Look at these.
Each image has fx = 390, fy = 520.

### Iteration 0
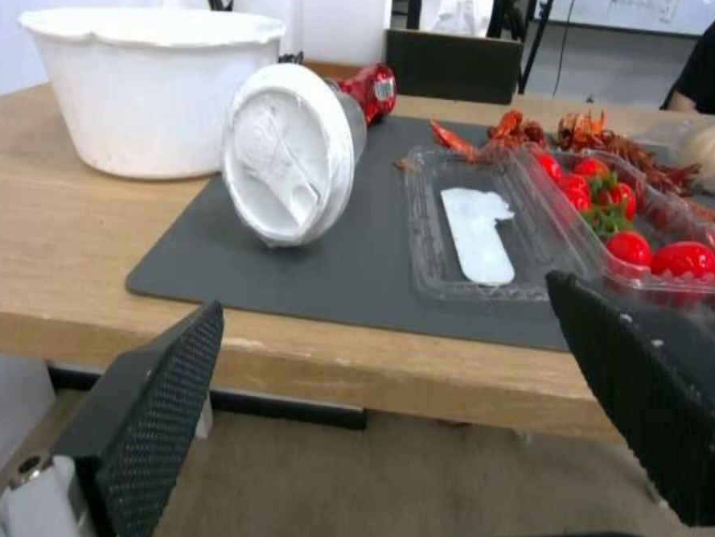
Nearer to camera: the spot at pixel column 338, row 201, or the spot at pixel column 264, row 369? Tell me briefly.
Looks like the spot at pixel column 264, row 369.

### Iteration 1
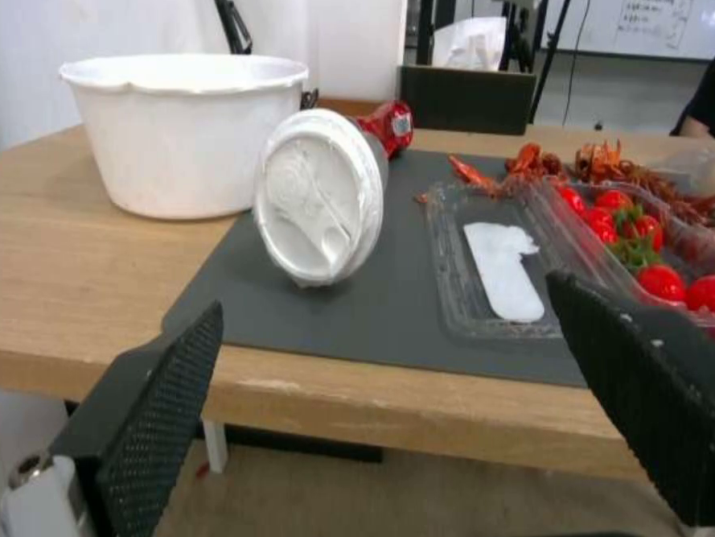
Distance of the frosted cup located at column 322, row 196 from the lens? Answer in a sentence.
It's about 24.4 cm away.
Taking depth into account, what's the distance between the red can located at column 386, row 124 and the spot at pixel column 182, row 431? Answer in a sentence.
It's about 43.5 cm.
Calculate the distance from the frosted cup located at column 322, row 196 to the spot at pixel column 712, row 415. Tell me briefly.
~20.3 cm

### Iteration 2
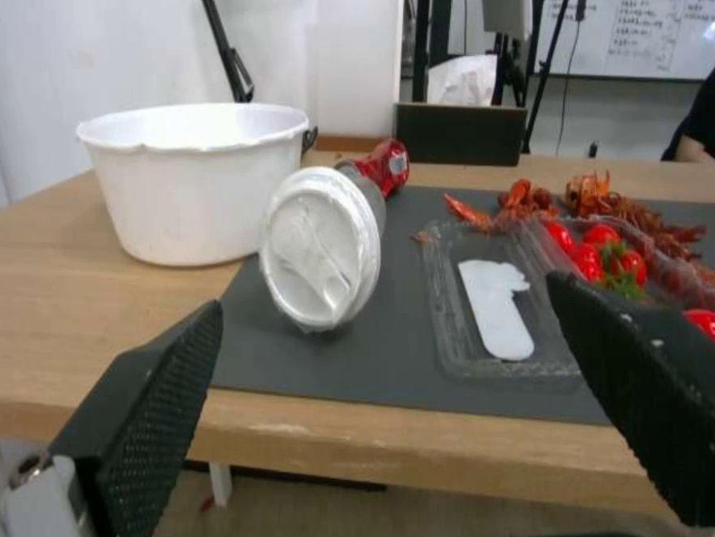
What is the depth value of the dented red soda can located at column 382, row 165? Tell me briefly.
Estimated at 50.3 cm.
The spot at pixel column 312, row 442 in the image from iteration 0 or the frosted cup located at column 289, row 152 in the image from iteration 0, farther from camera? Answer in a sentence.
It would be the spot at pixel column 312, row 442 in the image from iteration 0.
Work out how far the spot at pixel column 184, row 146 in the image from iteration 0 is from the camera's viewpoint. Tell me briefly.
Depth: 33.4 cm.
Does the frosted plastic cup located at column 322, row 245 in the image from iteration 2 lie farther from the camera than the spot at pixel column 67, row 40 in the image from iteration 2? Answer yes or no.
No.
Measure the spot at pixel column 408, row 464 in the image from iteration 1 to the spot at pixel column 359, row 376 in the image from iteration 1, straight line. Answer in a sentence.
My estimate is 96.0 cm.
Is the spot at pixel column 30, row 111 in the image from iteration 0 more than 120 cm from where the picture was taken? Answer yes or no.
No.
